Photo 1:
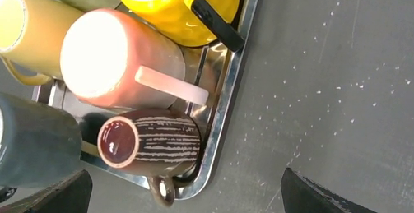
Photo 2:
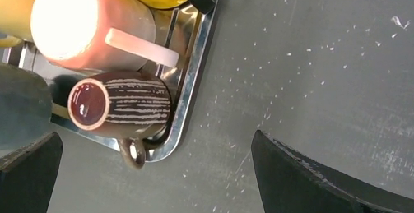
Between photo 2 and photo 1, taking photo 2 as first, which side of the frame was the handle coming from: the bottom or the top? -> The top
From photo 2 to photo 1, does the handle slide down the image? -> Yes
